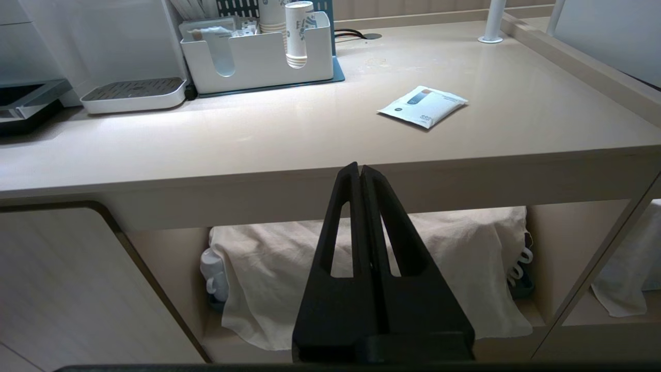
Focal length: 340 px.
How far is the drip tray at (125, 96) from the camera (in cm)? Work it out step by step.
Real size ≈ 19.2 cm
Edges: (80, 100), (184, 91)
Size in pixels = √((184 - 80)² + (100 - 91)²) = 104 px
Depth = focal length · real size / size in pixels = 340 · 19.2 / 104 = 62.8 cm
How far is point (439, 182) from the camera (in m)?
0.466
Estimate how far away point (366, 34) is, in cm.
93.2
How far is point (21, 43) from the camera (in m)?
0.593
